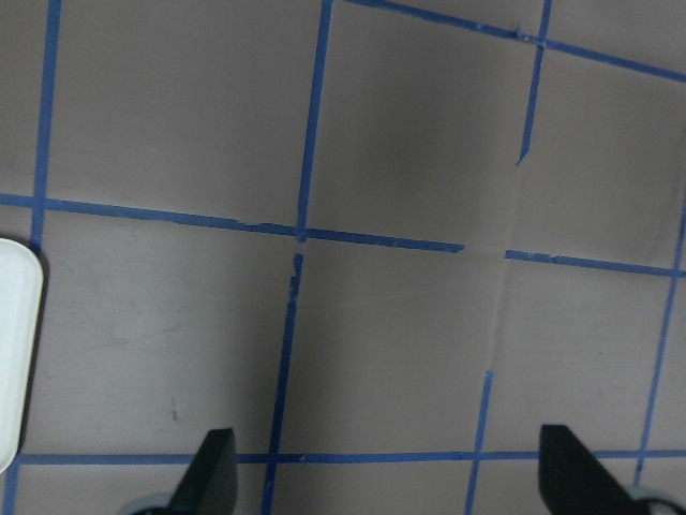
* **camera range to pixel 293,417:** 52.3 cm
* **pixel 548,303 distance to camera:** 59.1 cm
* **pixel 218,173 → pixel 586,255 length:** 43.8 cm
